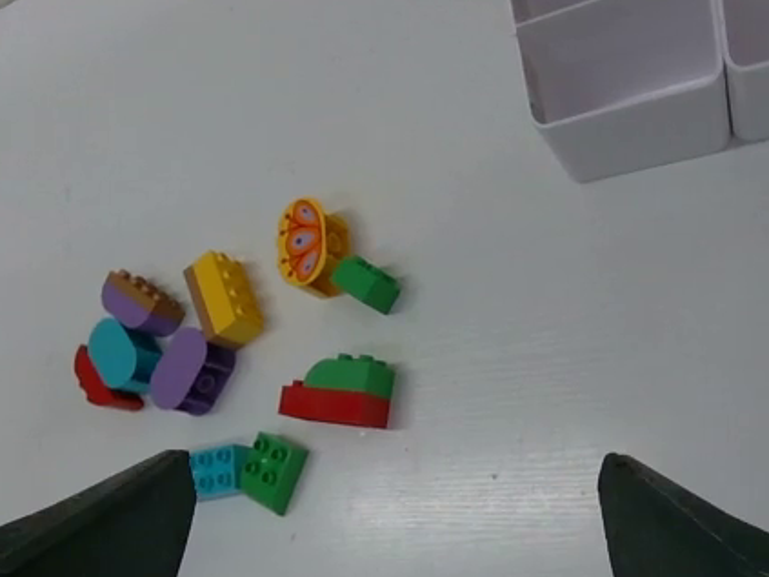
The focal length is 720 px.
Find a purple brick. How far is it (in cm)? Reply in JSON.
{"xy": [189, 379], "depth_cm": 49.5}
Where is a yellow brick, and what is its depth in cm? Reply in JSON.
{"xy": [217, 279], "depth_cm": 50.1}
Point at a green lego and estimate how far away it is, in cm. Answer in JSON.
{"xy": [273, 465], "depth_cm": 46.6}
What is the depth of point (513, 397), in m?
0.419
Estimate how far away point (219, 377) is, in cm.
51.3
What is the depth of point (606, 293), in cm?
40.5
